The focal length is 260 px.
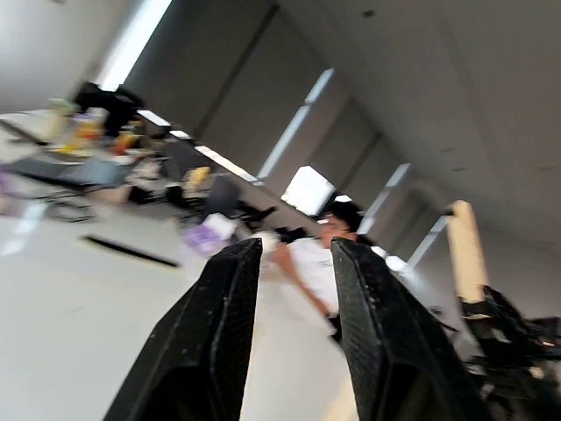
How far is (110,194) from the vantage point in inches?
31.59

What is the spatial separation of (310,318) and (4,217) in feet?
2.574

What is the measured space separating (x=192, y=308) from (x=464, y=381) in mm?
57

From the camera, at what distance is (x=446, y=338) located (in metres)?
0.056

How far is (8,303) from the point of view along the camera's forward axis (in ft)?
1.067

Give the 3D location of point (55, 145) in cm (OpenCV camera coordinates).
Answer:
(-83.3, -29.4, 94.6)

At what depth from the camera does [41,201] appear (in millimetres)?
597

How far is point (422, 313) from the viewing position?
60 mm

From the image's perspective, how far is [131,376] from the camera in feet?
0.175

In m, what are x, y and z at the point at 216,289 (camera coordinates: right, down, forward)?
(-0.018, 0.015, 0.065)

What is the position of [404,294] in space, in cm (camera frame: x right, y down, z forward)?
(2.8, 1.6, 6.4)

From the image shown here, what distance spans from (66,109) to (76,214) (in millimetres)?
619

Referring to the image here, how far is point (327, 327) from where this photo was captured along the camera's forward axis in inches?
35.56

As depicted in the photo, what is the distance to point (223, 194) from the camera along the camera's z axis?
1009mm

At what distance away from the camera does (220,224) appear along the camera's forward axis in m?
0.896
